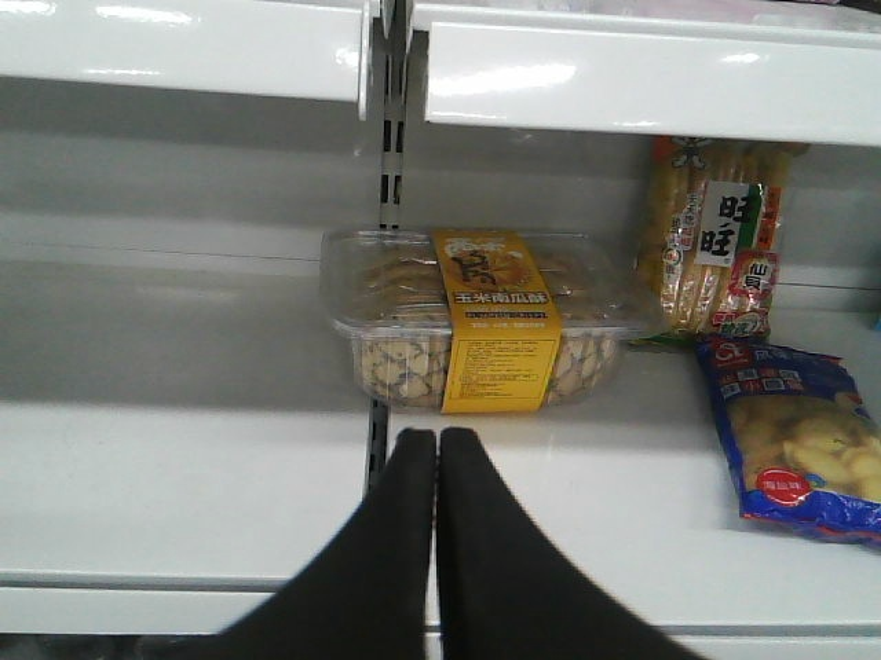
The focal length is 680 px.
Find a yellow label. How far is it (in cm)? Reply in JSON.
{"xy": [503, 312], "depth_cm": 45.2}
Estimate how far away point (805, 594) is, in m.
0.391
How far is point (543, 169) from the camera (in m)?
0.613
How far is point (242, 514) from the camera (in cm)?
41.2
